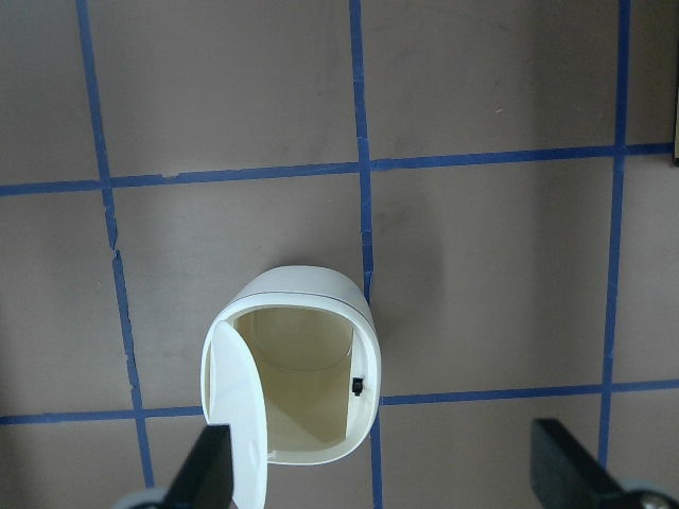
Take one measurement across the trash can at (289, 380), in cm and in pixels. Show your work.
Actual size: about 13.6 cm
Opposite edges: (203, 410), (378, 350)
Size in the image = sqrt((378 - 203)^2 + (410 - 350)^2) = 185 px
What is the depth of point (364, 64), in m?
0.43
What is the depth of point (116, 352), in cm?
49.3
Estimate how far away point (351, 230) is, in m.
0.47
